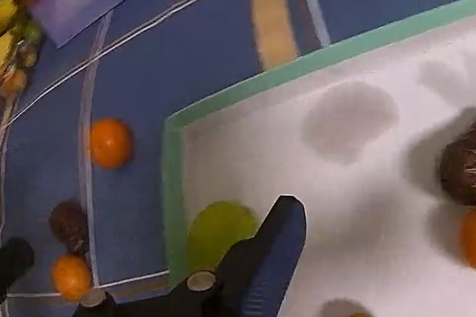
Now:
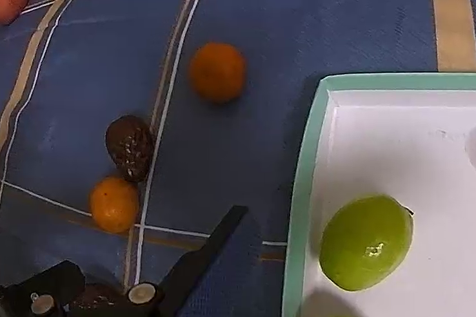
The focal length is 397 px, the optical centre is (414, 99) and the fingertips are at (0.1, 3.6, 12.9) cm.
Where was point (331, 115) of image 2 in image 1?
[187, 149]
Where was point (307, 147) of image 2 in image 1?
[169, 184]
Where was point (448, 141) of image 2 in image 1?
[283, 137]
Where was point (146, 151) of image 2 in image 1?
[81, 225]
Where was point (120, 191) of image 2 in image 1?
[72, 263]
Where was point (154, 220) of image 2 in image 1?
[103, 278]
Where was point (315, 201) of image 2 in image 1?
[189, 227]
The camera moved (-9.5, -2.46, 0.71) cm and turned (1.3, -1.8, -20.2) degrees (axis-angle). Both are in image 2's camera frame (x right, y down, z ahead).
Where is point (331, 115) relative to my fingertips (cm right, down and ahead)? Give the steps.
In image 1: (187, 149)
Lens distortion: too large to triangulate
Depth: about 22.6 cm
Right of the camera = (x - centre x) * depth / focal length = (331 - 414) * 22.6 / 397 = -4.7 cm
Down from the camera = (y - centre y) * depth / focal length = (115 - 99) * 22.6 / 397 = 0.9 cm
From the fingertips = (right, down, depth) - fingertips = (-4.7, 0.9, 22.6) - (0.1, 3.6, 12.9) = (-4.8, -2.7, 9.7) cm
Between the fingers? no
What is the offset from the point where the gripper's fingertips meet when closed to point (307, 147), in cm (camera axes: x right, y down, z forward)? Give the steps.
In image 1: (169, 184)
Lens distortion: too large to triangulate
Depth: about 19.9 cm
Right of the camera: about -5.5 cm
Down from the camera: about 2.5 cm
From the fingertips = (right, down, depth) - fingertips = (-5.5, 2.5, 19.9) - (0.1, 3.6, 12.9) = (-5.6, -1.1, 7.0) cm
Between the fingers? no
